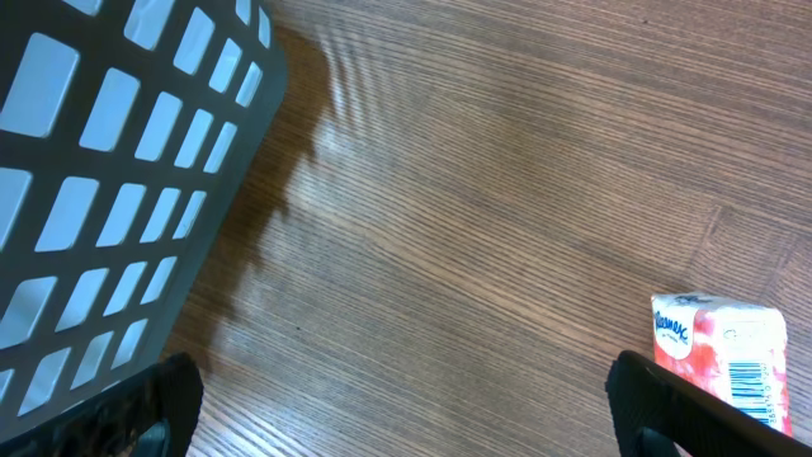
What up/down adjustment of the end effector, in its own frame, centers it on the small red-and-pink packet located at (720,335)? down by 3.7 cm
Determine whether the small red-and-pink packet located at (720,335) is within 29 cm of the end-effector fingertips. yes
